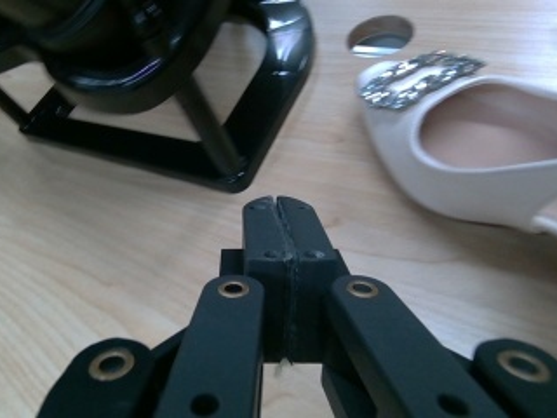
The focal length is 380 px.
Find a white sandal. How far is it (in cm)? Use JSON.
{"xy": [495, 147], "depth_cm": 19.9}
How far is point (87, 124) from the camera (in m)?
0.340
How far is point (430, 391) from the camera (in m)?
0.048
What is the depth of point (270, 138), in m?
0.266
